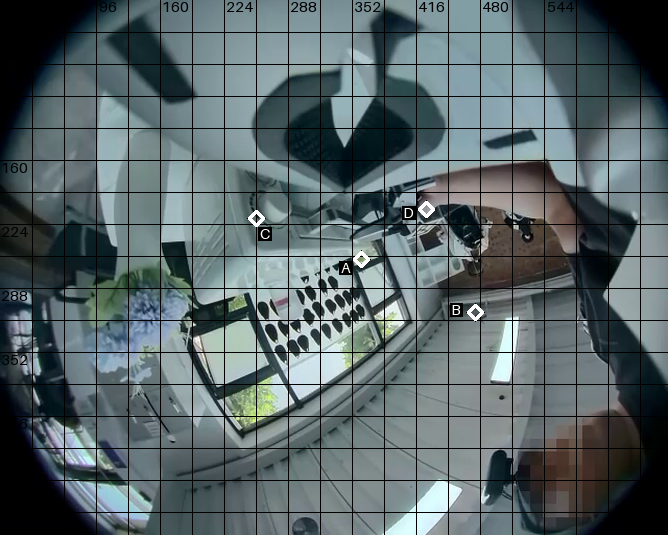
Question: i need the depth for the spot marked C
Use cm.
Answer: That's 15.2 centimetres.

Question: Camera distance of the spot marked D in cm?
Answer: Roughly 26.8 centimetres from the viewpoint.

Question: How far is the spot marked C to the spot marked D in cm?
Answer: 28.4 centimetres or so.

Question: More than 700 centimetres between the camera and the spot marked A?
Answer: no

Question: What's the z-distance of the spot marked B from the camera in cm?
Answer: Estimated at 277.3 centimetres.

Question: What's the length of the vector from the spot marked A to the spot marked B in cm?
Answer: It's about 280.8 centimetres.

